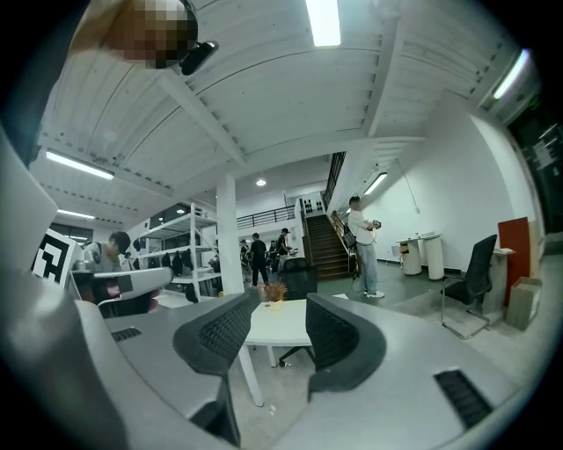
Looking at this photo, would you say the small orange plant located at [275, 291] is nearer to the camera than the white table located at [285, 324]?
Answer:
no
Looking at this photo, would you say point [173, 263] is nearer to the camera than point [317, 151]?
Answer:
yes
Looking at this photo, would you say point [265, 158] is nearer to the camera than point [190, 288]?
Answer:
no
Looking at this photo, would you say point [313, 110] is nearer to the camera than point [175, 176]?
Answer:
yes
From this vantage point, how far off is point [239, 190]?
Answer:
7.48m
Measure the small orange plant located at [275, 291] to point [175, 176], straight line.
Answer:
2.73m
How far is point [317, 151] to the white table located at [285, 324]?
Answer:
2.22m
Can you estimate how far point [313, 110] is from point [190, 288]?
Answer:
2.77m
